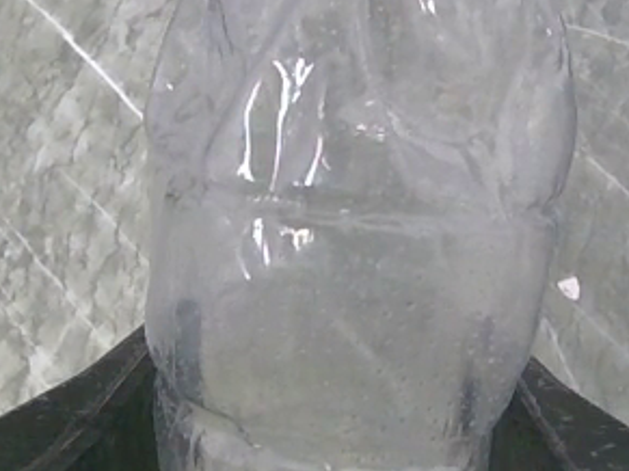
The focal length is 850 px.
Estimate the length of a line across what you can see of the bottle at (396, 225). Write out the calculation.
Physical size ≈ 4.7 cm
Edge pixels: (155, 222), (555, 227)
Apparent size = √((555 − 155)² + (227 − 222)²) = 400 px
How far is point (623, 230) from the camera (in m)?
0.354
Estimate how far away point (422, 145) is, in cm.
8.8
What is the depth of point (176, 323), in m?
0.095
